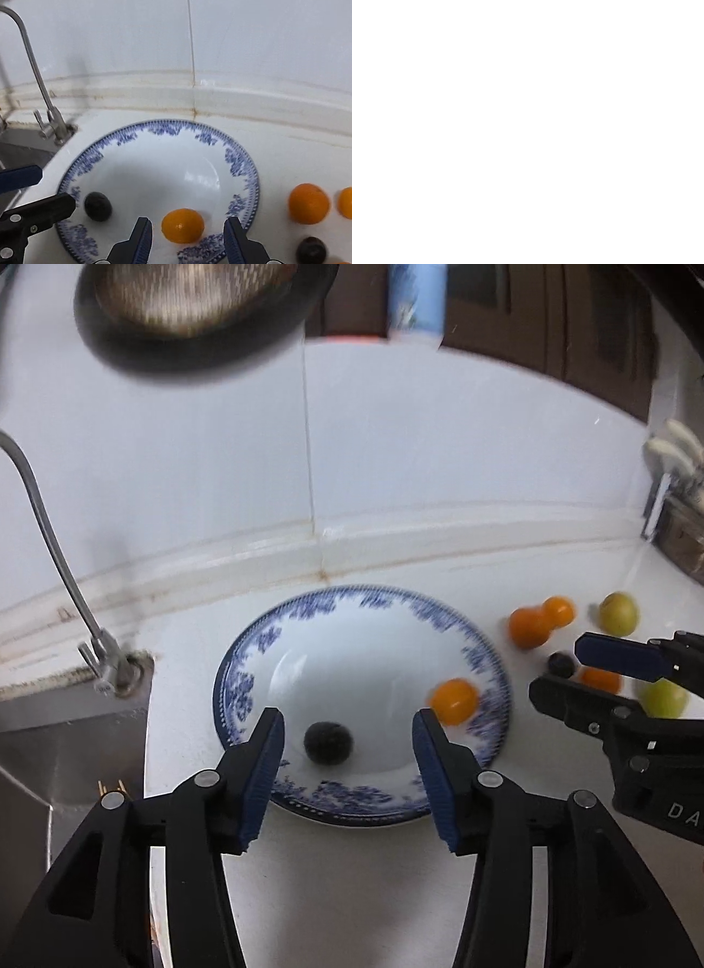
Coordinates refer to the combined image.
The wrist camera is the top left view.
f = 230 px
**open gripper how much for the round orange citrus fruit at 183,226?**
around 35 mm

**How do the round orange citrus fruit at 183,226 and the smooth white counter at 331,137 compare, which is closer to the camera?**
the round orange citrus fruit

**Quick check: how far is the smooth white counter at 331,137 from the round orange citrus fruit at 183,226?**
around 245 mm

